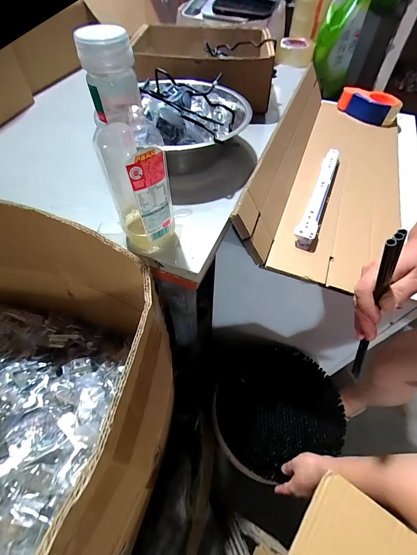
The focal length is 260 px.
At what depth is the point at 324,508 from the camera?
32.5cm

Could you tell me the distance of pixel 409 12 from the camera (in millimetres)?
705

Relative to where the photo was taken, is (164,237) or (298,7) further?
(298,7)

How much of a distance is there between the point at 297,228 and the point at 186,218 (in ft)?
0.620

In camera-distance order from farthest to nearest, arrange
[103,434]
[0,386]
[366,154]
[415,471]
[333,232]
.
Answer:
[366,154], [333,232], [0,386], [415,471], [103,434]

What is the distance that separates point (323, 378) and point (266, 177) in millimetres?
493

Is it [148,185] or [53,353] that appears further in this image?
[53,353]

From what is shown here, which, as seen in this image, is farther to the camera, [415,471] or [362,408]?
[362,408]

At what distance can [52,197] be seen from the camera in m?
0.414

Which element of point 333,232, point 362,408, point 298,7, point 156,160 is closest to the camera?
point 156,160

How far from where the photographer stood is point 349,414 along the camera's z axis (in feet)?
3.028

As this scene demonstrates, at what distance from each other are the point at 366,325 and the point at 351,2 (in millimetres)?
912

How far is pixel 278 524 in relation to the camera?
0.725m

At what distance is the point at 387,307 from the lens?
0.289m

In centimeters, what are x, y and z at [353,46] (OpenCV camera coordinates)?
(44.2, -70.8, 80.3)

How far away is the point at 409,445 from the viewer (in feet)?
3.040

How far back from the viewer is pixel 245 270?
0.520 meters

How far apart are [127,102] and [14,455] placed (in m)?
0.509

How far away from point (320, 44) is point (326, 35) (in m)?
0.023

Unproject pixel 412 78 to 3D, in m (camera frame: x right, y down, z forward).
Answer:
(1.425, -1.391, 1.833)

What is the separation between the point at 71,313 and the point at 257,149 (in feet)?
1.732

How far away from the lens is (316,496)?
0.331 m

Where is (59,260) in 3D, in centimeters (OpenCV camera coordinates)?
(-24.9, -2.9, 44.0)
